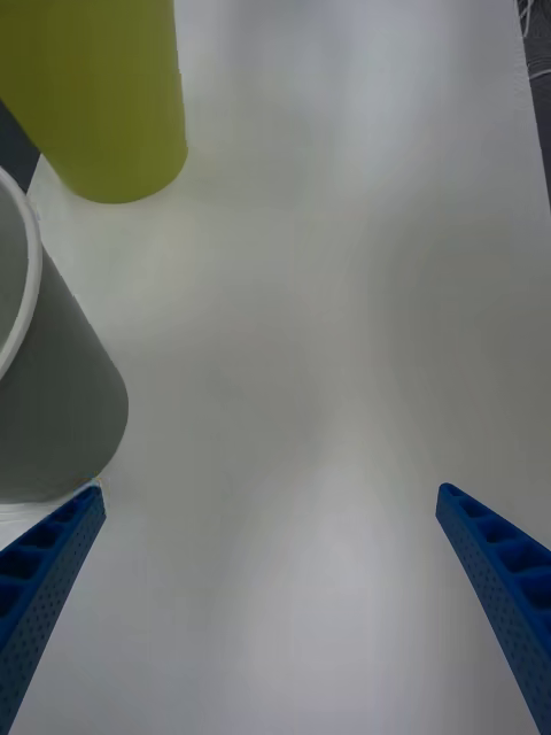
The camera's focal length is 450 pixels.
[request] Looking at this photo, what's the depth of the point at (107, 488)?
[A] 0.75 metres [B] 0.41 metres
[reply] B
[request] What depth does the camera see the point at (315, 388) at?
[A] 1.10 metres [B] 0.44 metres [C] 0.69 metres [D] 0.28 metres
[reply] B
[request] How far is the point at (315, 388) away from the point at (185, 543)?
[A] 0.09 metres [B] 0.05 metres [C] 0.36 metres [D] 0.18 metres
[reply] D
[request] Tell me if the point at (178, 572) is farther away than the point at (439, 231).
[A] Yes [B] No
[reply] B
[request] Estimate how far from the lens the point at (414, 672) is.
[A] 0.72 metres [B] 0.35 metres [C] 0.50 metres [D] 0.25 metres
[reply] B
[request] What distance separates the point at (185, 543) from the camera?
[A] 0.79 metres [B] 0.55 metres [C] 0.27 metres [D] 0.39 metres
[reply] D
